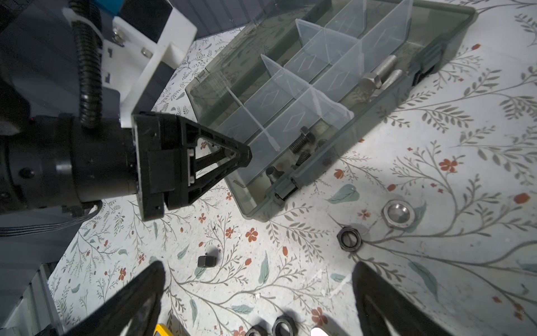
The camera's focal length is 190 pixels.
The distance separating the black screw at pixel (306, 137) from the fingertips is 0.178m.
